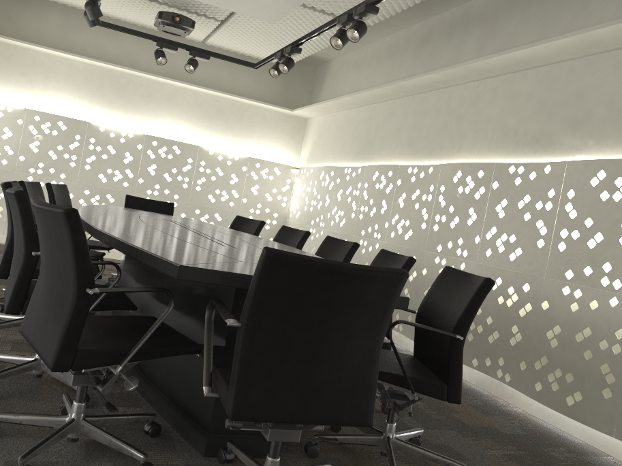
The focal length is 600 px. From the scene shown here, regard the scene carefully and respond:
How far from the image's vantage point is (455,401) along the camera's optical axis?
2080mm

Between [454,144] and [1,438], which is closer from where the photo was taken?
[1,438]

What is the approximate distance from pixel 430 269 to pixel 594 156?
1453 mm

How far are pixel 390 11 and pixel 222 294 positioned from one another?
326cm

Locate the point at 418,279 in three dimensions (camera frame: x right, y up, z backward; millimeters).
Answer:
(791, -340, -4465)

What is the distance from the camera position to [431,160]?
469cm

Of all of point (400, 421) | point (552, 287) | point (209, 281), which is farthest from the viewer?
point (552, 287)

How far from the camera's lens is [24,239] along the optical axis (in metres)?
2.13

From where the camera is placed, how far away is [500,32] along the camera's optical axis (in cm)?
416

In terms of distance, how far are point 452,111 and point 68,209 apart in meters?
3.50

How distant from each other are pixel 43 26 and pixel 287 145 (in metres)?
2.92

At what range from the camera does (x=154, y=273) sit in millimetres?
2584

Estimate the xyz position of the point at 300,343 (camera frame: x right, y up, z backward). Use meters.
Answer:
(-0.03, -0.29, -1.57)

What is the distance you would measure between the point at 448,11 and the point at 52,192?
3306mm

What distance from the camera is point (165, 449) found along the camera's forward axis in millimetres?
2007

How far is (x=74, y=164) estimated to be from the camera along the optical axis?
6.37 m

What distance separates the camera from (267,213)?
7.11 m

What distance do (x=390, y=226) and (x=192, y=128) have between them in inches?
116

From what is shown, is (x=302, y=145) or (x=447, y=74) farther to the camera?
(x=302, y=145)

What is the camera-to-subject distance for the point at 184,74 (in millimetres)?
6720

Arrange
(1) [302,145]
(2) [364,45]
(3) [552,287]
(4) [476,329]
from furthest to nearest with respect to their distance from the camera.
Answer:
(1) [302,145] → (2) [364,45] → (4) [476,329] → (3) [552,287]

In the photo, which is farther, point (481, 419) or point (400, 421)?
point (481, 419)

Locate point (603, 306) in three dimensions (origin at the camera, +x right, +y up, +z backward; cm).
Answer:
(143, -36, -299)
